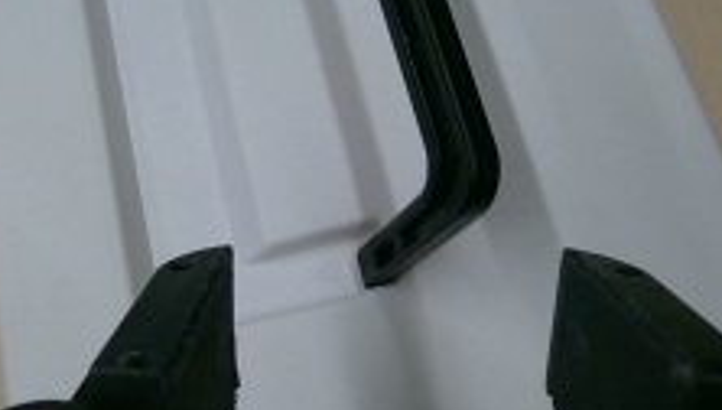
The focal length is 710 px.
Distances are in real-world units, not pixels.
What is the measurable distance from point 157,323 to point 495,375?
0.092 m

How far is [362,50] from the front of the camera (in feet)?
0.583

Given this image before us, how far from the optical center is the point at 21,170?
0.554ft

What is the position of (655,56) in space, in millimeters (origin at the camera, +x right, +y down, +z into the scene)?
(71, -36, 177)

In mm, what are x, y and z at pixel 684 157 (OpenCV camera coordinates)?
(75, -11, 169)

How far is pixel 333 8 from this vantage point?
182mm

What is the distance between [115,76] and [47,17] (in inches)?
0.98

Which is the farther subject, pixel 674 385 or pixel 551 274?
pixel 551 274

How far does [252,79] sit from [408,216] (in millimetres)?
61

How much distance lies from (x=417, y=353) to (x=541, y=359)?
0.087 ft

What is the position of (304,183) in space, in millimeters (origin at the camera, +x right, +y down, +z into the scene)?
(-14, -5, 168)

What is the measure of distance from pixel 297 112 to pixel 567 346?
9.8 cm

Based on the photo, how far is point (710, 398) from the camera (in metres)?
0.070

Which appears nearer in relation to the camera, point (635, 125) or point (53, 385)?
point (53, 385)

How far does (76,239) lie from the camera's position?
0.534 ft

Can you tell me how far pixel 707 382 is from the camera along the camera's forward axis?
7.0 cm

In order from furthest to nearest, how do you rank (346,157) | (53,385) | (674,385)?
(346,157) → (53,385) → (674,385)

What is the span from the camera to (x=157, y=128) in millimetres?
178

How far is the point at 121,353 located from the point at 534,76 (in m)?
0.131

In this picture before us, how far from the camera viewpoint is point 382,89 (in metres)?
0.174

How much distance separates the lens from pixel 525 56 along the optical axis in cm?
17.7

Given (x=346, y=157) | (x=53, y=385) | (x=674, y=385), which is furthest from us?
(x=346, y=157)
